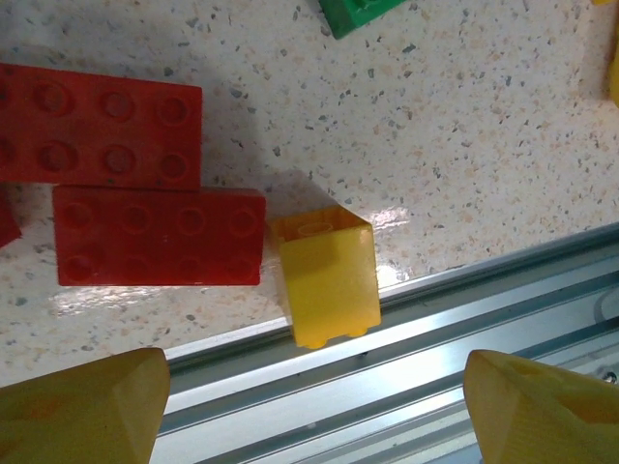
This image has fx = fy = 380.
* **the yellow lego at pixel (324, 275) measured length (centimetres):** 4.8
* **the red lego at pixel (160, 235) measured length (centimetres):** 6.2
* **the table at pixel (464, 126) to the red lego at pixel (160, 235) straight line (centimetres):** 12.7
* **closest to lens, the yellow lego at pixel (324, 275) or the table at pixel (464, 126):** yellow lego
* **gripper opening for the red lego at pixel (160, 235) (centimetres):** 3.1
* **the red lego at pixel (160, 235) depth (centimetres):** 11.7
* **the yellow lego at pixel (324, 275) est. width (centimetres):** 3.1
